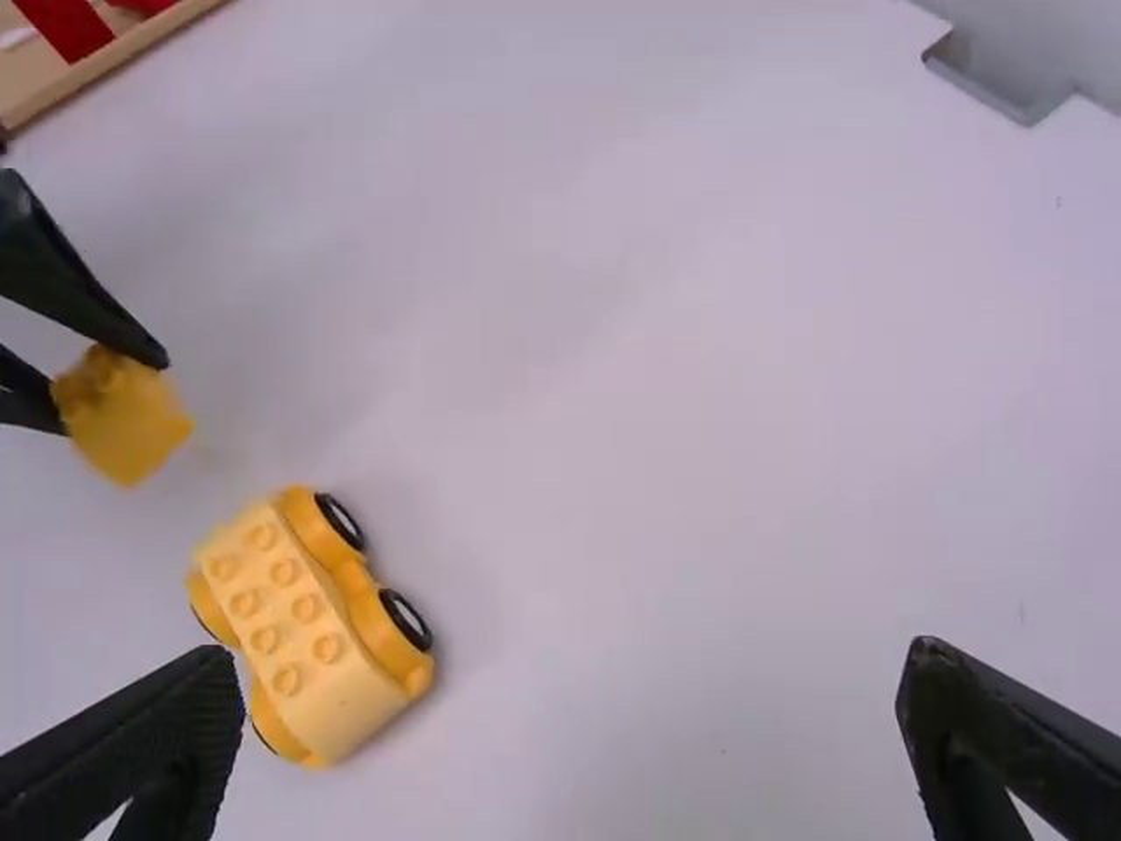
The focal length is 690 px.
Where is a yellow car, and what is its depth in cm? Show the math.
Location: (282, 587)
Opposite edges: (233, 521), (377, 729)
Size in the image = √((377 - 233)² + (729 - 521)²) = 253 px
True size ≈ 8.9 cm
Depth = focal length · true size / size in the image = 690 · 8.9 / 253 = 24.3 cm
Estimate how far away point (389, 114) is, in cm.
36.4
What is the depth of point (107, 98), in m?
0.400
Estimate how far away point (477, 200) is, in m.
0.334
